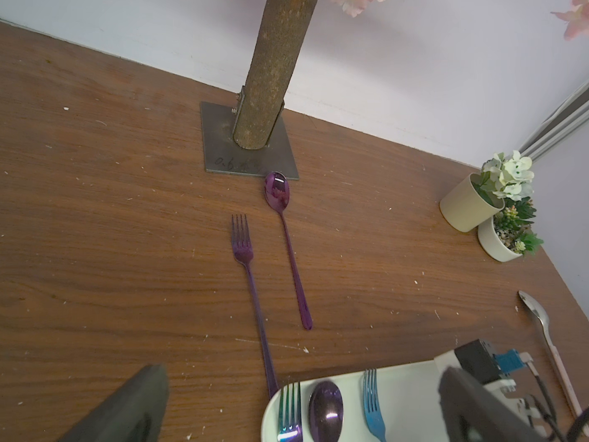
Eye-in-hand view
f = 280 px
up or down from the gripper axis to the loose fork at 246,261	Down
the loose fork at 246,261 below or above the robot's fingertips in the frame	Above
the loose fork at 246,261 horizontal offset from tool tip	Left: 7 centimetres
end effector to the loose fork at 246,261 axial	23 centimetres
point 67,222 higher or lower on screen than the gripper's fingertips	Higher
